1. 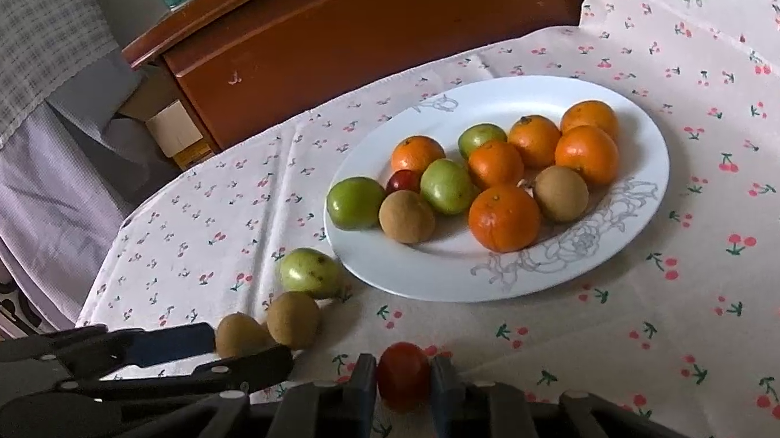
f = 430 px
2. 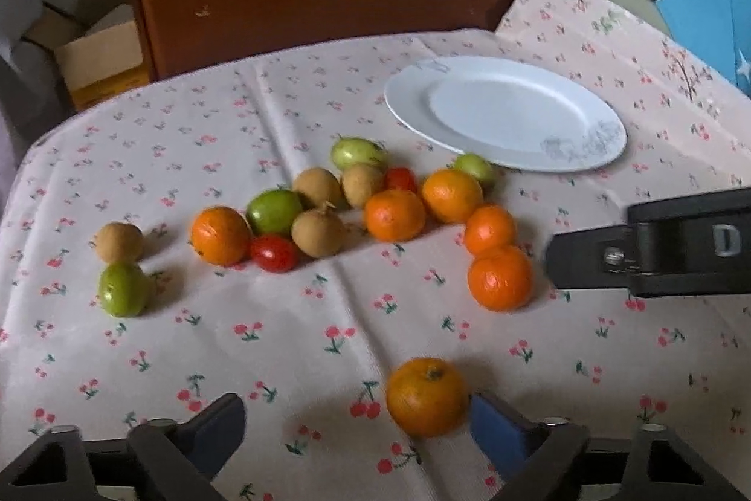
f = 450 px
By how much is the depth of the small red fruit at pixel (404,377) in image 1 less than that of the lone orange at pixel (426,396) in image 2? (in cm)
2.6 centimetres
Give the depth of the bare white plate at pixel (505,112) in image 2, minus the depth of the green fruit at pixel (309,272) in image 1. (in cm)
13.0 centimetres
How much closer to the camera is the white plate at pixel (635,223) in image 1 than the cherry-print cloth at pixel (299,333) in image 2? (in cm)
4.0 centimetres
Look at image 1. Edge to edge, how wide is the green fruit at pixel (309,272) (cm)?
2.3 centimetres
